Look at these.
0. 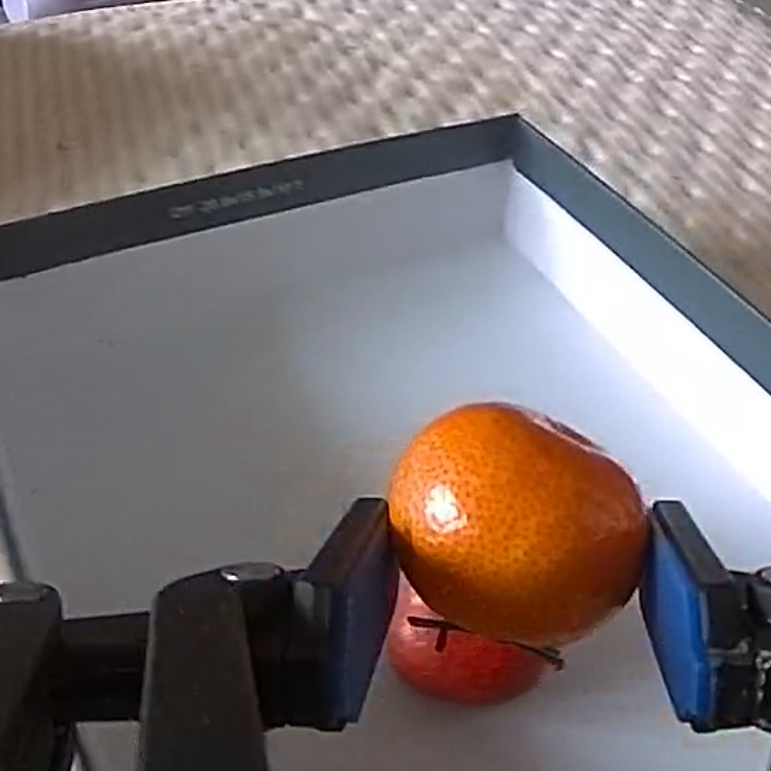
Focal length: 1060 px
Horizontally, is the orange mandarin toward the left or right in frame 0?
right

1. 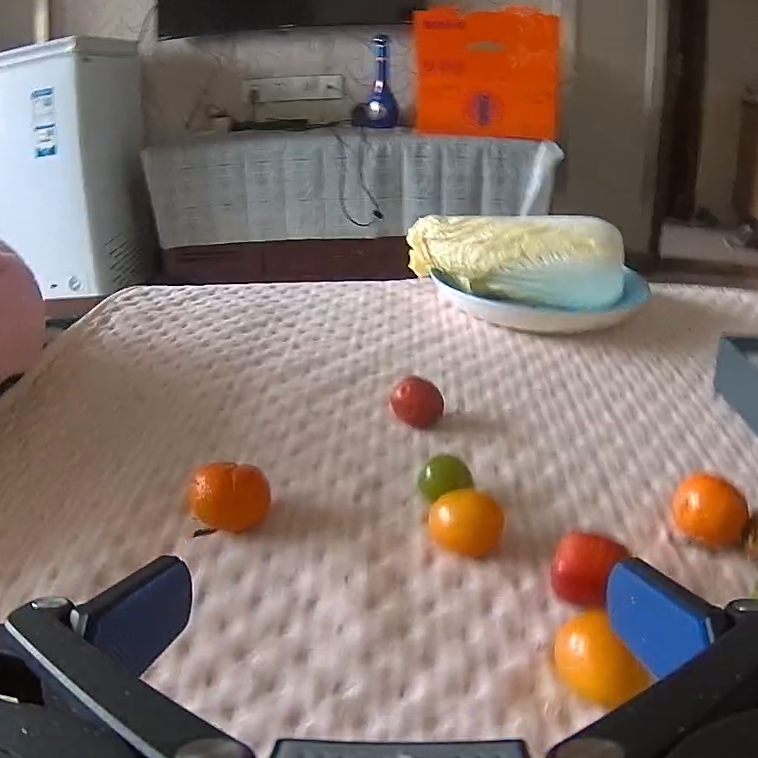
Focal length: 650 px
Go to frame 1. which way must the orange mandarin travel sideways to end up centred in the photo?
right

